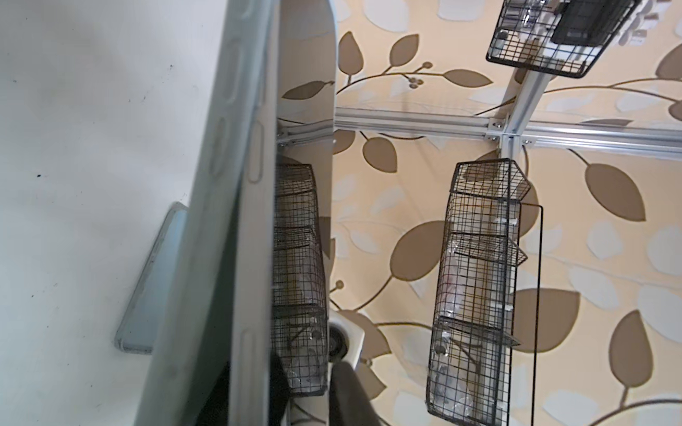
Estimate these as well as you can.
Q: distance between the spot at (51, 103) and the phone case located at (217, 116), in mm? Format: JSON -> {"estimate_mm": 257}
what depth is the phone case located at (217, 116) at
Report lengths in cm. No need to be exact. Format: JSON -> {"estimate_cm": 7}
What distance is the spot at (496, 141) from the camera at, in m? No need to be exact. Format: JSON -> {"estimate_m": 0.77}
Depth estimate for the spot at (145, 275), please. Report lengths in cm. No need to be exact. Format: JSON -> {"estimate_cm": 35}
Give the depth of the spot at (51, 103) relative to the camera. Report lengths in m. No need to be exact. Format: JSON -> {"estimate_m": 0.23}
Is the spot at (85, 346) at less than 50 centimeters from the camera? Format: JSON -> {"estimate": true}
